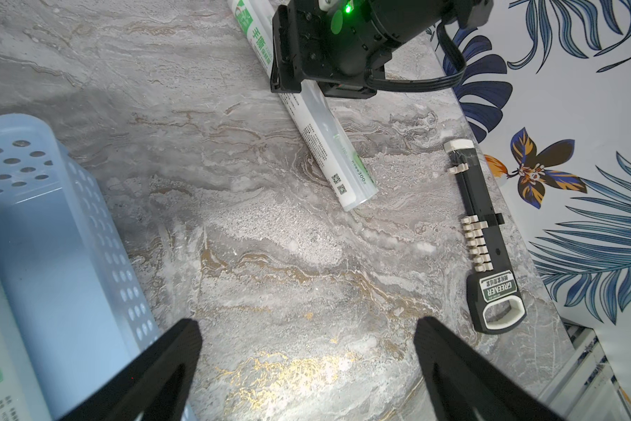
(1) How far must I push the gripper forward so the fingertips line up with the light-blue basket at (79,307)?
Solution: 0.08 m
(2) What's the lateral misalignment of the light-blue basket relative to the jaws?
Solution: Left 0.20 m
